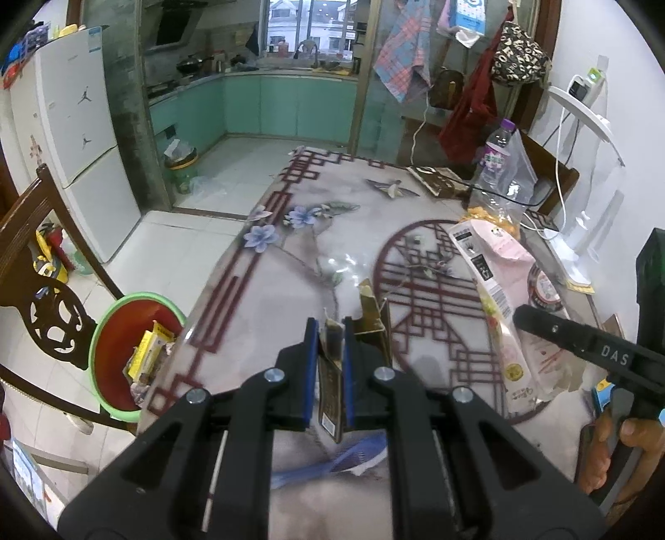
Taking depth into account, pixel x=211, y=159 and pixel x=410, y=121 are 1.826 m apart.
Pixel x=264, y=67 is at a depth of 2.069 m.
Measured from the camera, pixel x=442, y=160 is 1.048 m away.
